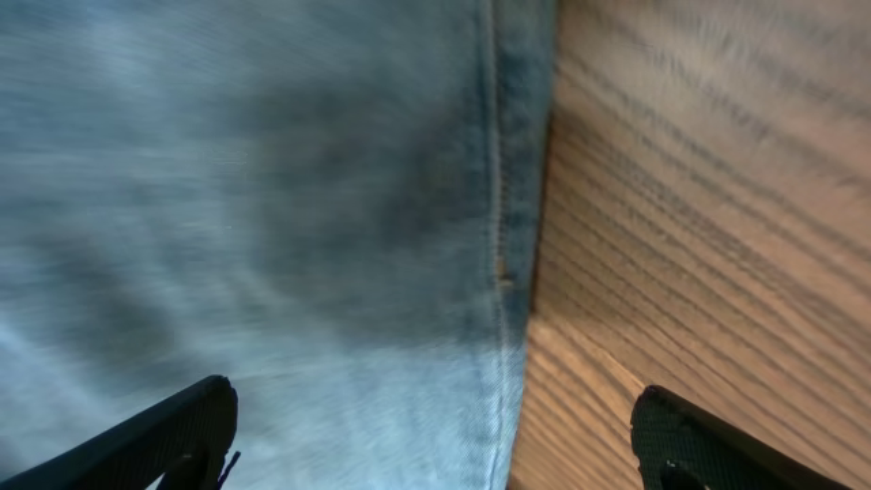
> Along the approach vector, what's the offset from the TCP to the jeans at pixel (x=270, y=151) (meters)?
0.058 m
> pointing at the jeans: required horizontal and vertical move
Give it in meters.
left 0.048 m, then up 0.040 m
